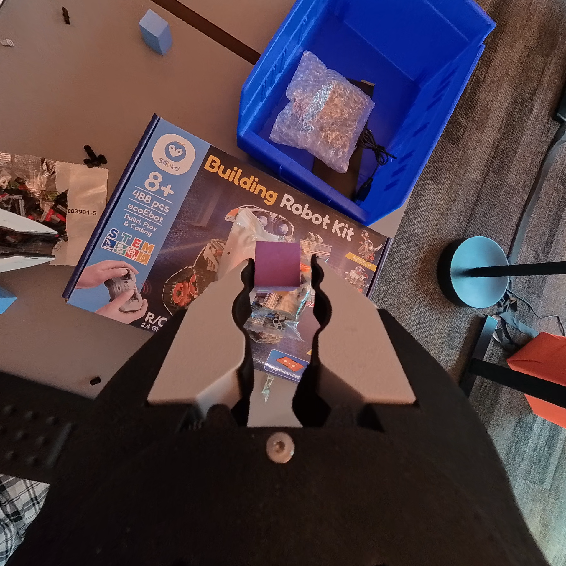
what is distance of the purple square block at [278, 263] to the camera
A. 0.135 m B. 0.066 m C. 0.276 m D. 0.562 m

A

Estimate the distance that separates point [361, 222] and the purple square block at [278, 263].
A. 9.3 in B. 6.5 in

A

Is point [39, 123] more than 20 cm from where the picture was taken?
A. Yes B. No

A

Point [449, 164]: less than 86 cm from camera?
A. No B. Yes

A

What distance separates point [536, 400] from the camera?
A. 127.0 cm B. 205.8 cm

A

